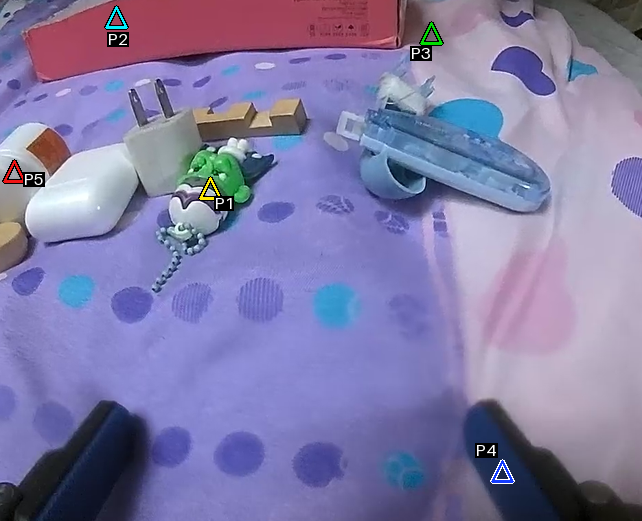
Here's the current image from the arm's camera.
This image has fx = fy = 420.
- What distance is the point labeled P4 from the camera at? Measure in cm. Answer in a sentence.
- Seen from the camera, the point labeled P4 lies at a depth of 8.3 centimetres.
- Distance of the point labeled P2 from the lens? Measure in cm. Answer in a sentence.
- Looking through the camera, the point labeled P2 is about 23.3 centimetres away.
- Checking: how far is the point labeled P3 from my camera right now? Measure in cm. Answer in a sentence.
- The distance between the camera and the point labeled P3 comes out to 27.2 centimetres.
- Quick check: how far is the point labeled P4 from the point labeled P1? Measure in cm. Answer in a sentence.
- The Euclidean distance from the point labeled P4 to the point labeled P1 measures 13.3 centimetres.
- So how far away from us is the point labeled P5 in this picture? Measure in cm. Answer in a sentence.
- From the look of it, the point labeled P5 is 15.0 centimetres from the camera.
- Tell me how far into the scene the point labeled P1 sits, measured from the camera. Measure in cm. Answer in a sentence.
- From the look of it, the point labeled P1 is 15.4 centimetres from the camera.
